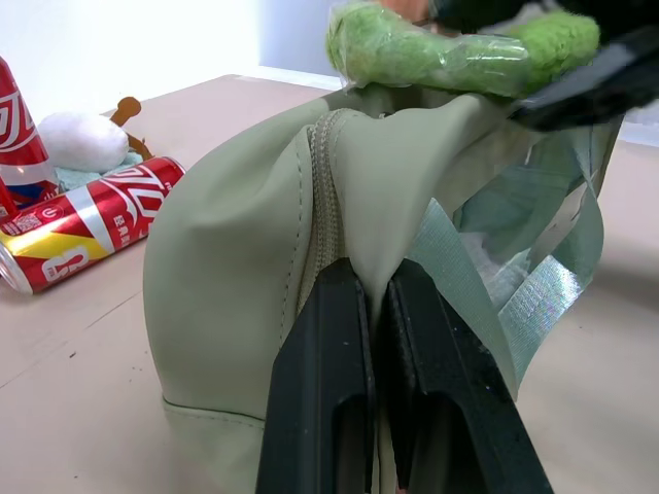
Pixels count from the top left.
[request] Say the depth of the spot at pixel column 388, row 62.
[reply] 4.7in
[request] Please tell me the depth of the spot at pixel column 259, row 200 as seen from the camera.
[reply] 4.1in
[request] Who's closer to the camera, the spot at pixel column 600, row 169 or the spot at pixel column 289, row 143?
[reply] the spot at pixel column 289, row 143
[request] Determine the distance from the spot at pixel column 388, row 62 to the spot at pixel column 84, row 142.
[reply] 14.3in
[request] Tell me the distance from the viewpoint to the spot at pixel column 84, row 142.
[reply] 15.0in
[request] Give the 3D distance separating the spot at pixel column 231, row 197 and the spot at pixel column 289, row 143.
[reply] 0.9in
